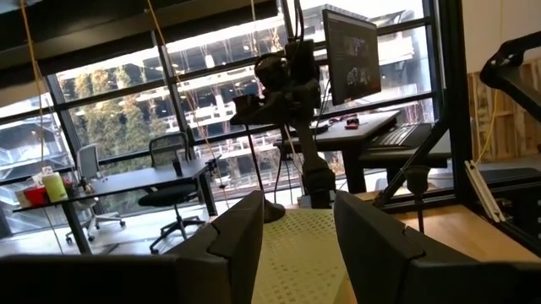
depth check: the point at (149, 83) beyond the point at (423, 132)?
Yes.

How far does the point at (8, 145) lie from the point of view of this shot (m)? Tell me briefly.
Depth: 3.6 m.

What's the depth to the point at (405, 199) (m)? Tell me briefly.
0.8 m, roughly.

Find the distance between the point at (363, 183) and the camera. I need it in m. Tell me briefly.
That's 1.1 m.

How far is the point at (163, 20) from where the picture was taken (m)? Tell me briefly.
The depth is 3.1 m.

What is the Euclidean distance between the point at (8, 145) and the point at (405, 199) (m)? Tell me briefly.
4.9 m

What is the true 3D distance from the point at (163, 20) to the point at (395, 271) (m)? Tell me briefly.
roughly 3.6 m

